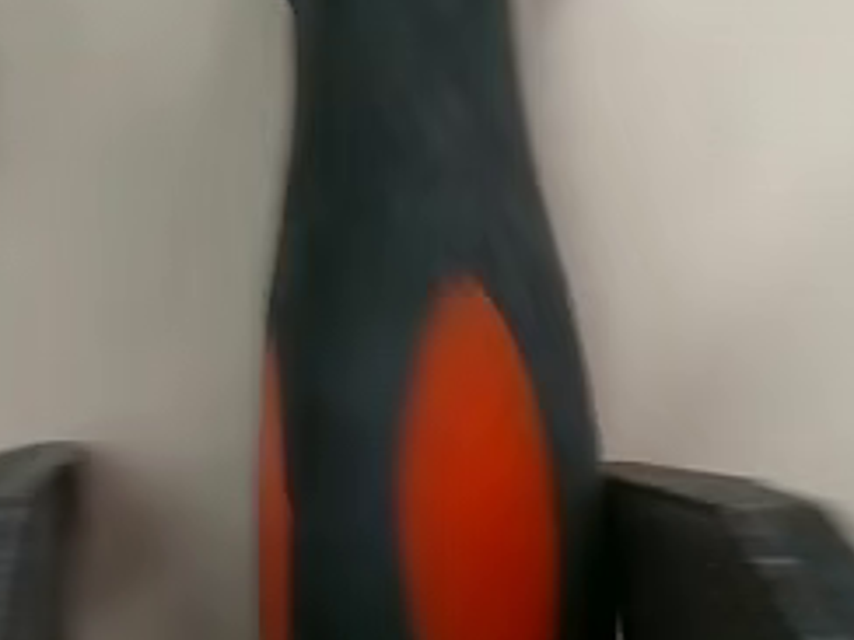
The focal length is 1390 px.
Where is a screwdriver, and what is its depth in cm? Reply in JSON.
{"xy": [435, 589], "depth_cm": 9.2}
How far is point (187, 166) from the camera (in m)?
0.11
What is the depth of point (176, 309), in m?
0.11
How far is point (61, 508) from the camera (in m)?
0.10
